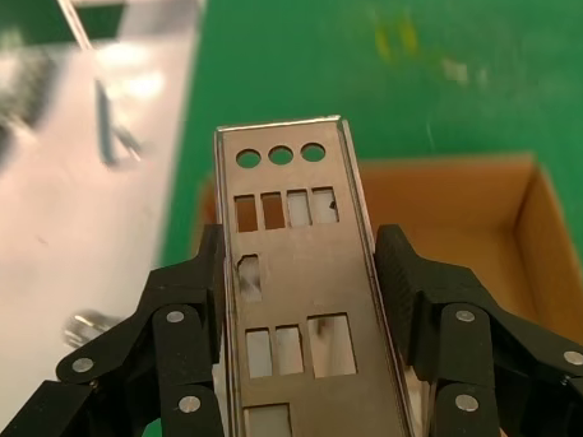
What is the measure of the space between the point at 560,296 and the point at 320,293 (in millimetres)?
175

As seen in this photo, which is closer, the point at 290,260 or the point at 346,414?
the point at 346,414

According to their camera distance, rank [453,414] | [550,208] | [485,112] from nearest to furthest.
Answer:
1. [453,414]
2. [550,208]
3. [485,112]

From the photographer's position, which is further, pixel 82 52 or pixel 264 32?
pixel 82 52

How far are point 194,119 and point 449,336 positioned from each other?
0.338 m

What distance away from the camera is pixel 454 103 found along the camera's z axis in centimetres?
40.7

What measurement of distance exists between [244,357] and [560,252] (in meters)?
0.198

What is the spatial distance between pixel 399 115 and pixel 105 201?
0.916ft

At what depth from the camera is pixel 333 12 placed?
485mm

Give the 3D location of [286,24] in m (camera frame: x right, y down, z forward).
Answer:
(-0.005, -0.166, 0.479)

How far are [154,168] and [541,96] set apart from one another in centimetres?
33.4

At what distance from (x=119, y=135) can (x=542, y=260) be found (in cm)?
41.8

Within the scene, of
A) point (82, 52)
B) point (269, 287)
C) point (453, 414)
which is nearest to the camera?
point (453, 414)

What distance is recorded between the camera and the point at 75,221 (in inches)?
19.72

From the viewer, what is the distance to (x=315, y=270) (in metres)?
0.166

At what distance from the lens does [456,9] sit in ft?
1.550

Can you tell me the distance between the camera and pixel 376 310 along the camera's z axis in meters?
0.157

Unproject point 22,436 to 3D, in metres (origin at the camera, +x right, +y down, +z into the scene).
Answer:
(-0.044, 0.036, 0.087)

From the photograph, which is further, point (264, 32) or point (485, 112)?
point (264, 32)

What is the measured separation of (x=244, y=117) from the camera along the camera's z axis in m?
0.415

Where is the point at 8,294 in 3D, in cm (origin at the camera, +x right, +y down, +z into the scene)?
(-24.3, 6.6, 46.1)

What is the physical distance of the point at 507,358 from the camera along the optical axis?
0.117 m

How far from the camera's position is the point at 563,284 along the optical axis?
278 mm
